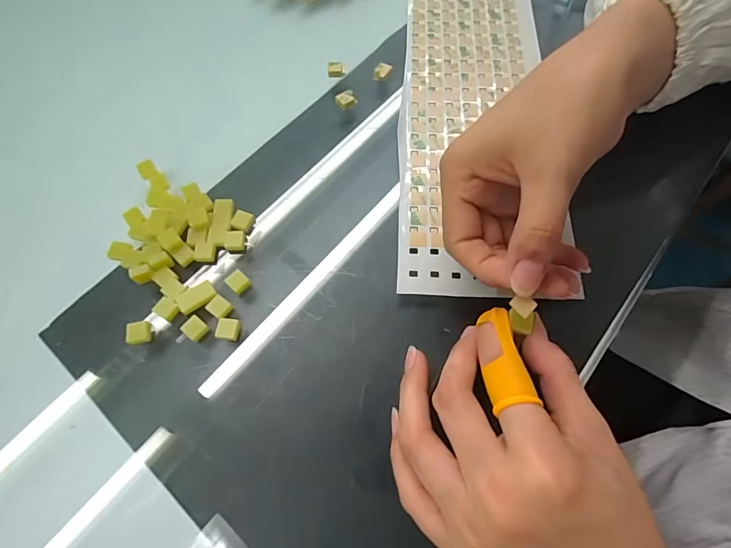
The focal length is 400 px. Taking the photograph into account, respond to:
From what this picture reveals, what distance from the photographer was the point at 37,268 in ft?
3.292

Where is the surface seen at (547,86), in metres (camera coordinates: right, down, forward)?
(0.076, -0.078, 0.168)

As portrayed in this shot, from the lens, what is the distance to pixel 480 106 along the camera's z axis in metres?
0.279

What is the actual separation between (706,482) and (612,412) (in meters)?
0.083

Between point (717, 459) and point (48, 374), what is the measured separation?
4.319 feet

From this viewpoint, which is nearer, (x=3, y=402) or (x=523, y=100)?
(x=523, y=100)

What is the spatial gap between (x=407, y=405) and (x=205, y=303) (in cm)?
12.2

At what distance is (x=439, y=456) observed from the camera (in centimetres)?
16.3

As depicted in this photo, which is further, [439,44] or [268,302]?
[268,302]

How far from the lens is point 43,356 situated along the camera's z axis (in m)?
1.029

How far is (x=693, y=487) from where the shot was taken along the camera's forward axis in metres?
0.292

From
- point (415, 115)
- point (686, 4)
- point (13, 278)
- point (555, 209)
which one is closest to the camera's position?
point (555, 209)

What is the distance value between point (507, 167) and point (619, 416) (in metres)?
0.298

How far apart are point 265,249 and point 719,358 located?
0.884 meters

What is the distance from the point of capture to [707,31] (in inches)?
7.70

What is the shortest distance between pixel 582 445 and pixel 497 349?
5.0cm

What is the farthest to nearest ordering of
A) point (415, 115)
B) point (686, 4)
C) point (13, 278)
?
point (13, 278)
point (415, 115)
point (686, 4)

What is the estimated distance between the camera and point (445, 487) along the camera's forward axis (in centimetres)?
15.7

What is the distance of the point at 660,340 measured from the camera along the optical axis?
37.8 centimetres

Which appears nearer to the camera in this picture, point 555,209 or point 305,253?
point 555,209

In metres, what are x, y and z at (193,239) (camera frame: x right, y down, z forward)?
(-0.102, -0.020, 0.239)

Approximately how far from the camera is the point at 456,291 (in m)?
0.223

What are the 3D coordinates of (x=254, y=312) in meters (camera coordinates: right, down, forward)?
(-0.271, 0.094, 0.985)
